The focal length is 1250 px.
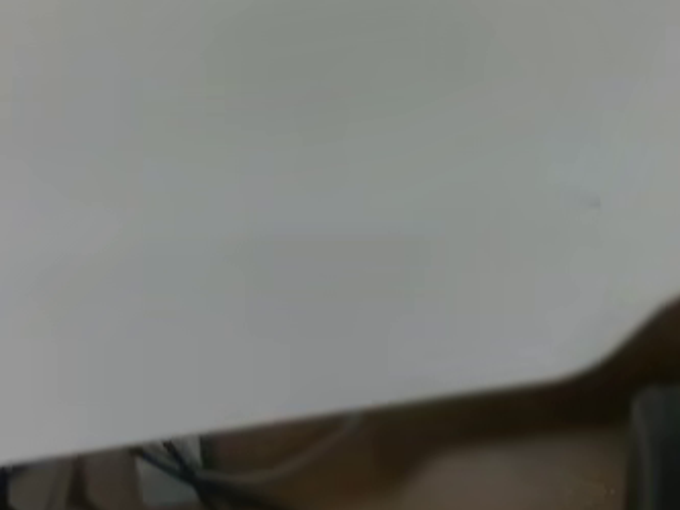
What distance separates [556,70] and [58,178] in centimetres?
19.0

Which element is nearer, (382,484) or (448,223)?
(448,223)

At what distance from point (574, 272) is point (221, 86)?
14.9 cm

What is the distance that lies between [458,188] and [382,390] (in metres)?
0.079

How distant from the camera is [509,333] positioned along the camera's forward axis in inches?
17.68

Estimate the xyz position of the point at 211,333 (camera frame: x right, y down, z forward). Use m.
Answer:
(-0.046, 0.028, 0.455)

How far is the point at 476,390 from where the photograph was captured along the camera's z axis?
1.469 ft

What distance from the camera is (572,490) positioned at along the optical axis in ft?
3.676

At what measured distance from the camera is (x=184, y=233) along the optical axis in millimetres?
462

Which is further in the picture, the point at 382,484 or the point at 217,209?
the point at 382,484

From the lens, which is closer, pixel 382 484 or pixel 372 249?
pixel 372 249

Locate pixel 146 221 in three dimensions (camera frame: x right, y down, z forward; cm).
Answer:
(-7.1, -1.3, 46.4)

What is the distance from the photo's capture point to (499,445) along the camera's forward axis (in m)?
1.123

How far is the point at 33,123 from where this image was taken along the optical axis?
47.3 cm

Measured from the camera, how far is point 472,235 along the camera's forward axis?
0.456 m

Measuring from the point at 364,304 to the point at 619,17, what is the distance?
0.147 m

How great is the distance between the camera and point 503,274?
1.487 ft

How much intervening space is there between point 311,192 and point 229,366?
0.228 feet

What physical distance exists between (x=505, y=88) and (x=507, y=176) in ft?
0.112

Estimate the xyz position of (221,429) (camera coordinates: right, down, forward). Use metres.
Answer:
(-0.041, 0.061, 0.449)

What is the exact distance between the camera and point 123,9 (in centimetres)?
47.9
